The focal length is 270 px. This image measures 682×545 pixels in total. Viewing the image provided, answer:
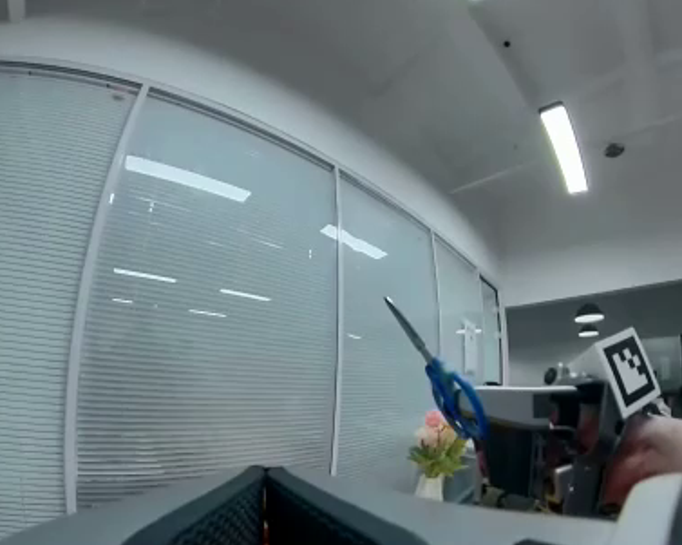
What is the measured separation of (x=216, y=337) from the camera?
0.887m

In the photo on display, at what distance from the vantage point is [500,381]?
11.068 feet

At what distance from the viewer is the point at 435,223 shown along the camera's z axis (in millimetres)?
2548

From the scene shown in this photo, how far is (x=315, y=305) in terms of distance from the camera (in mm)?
1270

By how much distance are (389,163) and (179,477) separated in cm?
240.1

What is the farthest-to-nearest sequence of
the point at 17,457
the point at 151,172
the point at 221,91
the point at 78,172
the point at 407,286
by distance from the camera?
1. the point at 407,286
2. the point at 221,91
3. the point at 151,172
4. the point at 78,172
5. the point at 17,457

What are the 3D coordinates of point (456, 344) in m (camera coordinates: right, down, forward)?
(1.009, 0.575, 2.333)

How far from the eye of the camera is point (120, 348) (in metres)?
0.637

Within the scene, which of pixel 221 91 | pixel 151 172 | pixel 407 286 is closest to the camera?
pixel 151 172

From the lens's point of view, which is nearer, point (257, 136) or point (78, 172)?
point (78, 172)

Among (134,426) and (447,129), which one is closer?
(134,426)

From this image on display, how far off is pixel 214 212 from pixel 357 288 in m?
0.827

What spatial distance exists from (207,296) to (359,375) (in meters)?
0.864

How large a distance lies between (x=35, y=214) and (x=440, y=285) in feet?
8.230

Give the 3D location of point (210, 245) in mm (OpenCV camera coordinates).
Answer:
(-487, -121, 978)

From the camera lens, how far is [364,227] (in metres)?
1.717

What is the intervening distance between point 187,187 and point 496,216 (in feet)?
14.941

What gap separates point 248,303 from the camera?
102.4 centimetres

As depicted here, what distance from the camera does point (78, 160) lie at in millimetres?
677

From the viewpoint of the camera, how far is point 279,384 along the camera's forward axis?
1.018 meters

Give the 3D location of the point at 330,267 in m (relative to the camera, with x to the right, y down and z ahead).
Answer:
(-0.053, -0.028, 1.406)

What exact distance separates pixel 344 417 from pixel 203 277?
920mm

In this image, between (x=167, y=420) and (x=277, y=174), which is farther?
(x=277, y=174)
